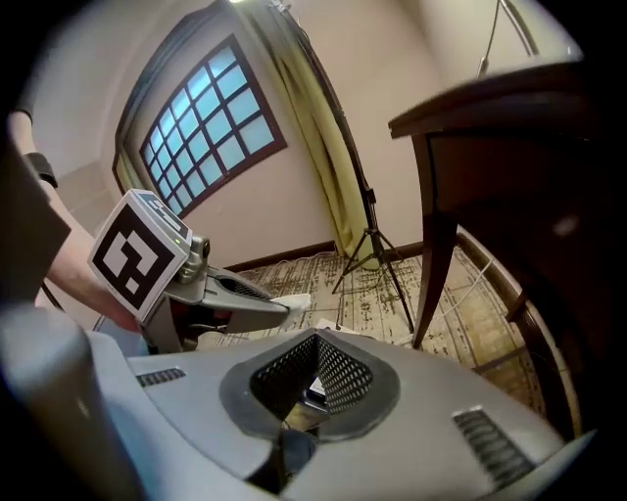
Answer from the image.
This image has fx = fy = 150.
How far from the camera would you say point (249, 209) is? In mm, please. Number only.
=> 1202
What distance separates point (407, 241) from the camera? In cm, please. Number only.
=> 85.7
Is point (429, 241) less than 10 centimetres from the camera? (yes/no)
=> no
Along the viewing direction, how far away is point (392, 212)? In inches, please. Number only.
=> 30.9
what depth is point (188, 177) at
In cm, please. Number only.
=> 112.2
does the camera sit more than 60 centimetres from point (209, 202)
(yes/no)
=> yes
